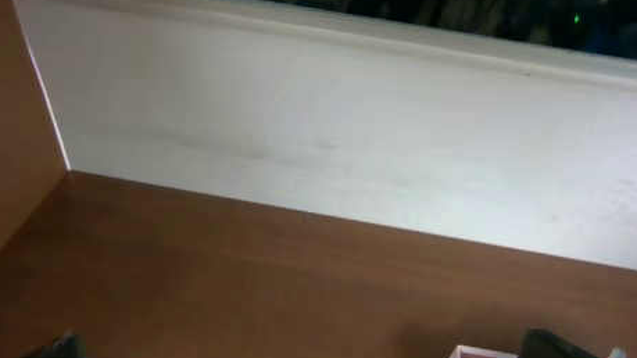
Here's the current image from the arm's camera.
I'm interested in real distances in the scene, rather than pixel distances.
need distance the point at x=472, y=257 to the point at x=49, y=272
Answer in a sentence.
My estimate is 30.2 in.
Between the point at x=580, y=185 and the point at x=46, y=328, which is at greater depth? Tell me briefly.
Probably the point at x=580, y=185.
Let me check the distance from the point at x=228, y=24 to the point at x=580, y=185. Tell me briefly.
Best guess: 25.9 in.
